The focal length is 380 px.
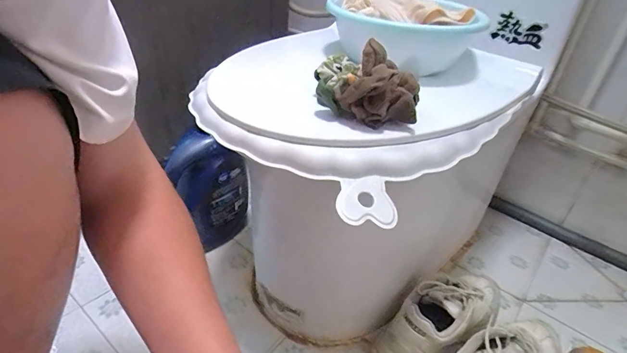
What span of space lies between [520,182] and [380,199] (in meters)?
0.780

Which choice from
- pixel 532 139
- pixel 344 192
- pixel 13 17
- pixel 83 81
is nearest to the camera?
pixel 13 17

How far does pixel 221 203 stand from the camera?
0.759m

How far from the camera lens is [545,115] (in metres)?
0.837

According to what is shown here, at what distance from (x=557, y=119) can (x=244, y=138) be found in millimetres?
756

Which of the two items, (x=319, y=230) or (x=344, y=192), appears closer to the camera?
(x=344, y=192)

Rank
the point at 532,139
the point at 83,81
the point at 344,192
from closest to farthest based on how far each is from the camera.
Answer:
the point at 83,81, the point at 344,192, the point at 532,139

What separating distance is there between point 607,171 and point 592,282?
25.1 cm

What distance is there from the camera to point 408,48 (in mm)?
498

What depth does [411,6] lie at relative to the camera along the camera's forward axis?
0.538 metres

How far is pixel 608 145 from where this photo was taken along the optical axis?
2.618 ft

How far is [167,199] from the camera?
13.48 inches

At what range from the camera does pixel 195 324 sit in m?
0.301

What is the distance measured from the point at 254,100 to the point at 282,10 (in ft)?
0.737

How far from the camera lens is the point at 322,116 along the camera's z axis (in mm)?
399

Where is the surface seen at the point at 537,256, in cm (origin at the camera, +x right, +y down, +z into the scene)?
(52.2, 18.7, 88.0)

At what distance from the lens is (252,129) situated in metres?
0.381

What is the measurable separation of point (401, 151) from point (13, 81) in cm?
31.1

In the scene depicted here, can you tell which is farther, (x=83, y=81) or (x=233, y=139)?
(x=233, y=139)

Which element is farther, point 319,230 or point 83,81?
point 319,230

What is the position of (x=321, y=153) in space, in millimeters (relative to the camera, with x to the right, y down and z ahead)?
(8, -23, 375)

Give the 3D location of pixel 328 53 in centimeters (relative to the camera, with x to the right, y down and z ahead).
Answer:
(2.4, -19.2, 58.7)

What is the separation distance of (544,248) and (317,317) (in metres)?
0.601
